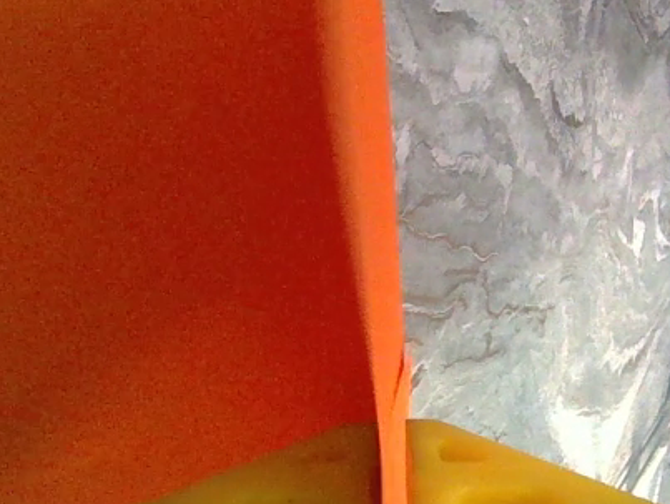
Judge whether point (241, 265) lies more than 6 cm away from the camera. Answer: Yes.
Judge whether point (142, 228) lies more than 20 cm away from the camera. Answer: No.
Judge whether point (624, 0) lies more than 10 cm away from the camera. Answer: Yes.
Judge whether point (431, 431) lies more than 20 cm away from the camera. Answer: No.
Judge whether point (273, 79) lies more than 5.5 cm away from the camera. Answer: Yes.
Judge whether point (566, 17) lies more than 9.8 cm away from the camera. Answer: Yes.
